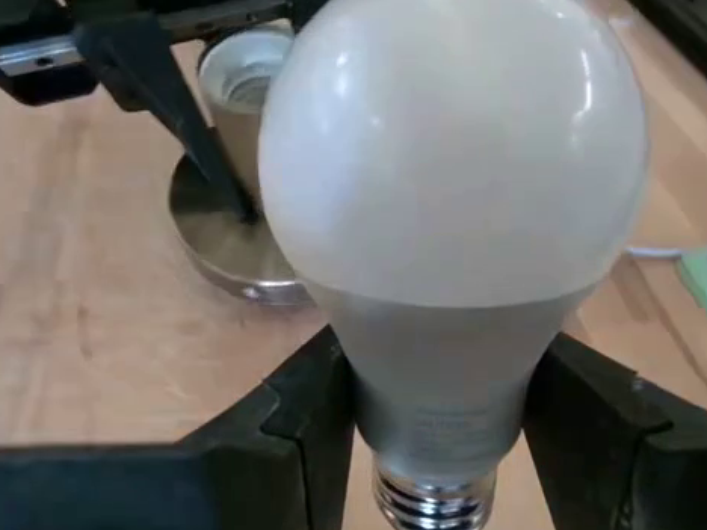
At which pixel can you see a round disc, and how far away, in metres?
(233,258), 0.206 metres

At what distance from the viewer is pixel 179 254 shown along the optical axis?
241mm

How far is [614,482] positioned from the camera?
0.06m

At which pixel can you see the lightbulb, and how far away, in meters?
(452, 160), 0.055 meters

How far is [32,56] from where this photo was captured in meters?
0.18

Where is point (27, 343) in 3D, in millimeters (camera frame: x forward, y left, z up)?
(211, 134, -32)

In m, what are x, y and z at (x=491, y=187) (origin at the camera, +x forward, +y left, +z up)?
(0.055, -0.016, 0.009)

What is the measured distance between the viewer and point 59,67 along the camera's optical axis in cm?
19.3

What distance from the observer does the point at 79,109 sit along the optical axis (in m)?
0.31

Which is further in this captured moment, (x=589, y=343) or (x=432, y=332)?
(x=589, y=343)

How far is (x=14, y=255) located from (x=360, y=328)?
0.771 ft

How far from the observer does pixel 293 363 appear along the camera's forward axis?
83 mm

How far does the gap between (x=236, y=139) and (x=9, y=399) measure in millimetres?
132

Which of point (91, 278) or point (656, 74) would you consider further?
point (656, 74)

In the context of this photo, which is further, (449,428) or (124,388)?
(124,388)

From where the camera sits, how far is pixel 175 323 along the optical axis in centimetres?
21.6

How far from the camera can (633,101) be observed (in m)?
0.06

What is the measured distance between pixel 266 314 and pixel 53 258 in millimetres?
108

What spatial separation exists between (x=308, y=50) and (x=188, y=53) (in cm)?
31.5
